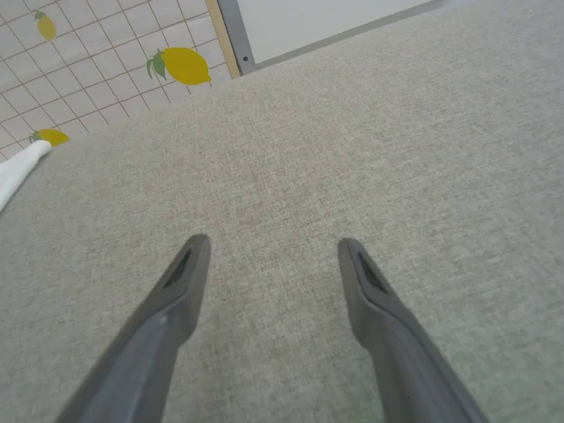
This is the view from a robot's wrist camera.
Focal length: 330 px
please estimate depth for the spot at (179, 135)
1) 204.5 cm
2) 94.2 cm
3) 43.3 cm
4) 20.0 cm
4
Estimate depth: the white panel at (342, 0).
1) 39.9 cm
2) 84.1 cm
2
Please tell me the depth of the spot at (37, 44) as seen from the camera.
1) 127.6 cm
2) 38.2 cm
3) 85.4 cm
4) 57.1 cm
4
Length of the straight line joining the white panel at (342, 0) and the spot at (152, 405)?
1) 214.7 cm
2) 44.8 cm
3) 98.1 cm
3
The spot at (37, 44) from the spot at (230, 360), distance?
1) 52.4 cm
2) 37.4 cm
3) 102.9 cm
4) 73.5 cm
4
Distance of the spot at (292, 363) from camera < 6 cm?
1) Yes
2) No
2
How far into the scene is the spot at (434, 238), counting from the camera?
1) 11.1 cm
2) 7.6 cm
3) 5.3 cm
4) 3.6 cm
1
Not the pixel distance, the real one: how far is the spot at (179, 135) from the spot at (292, 363)?
1) 8.7 cm
2) 47.8 cm
3) 27.1 cm
4) 15.4 cm
4
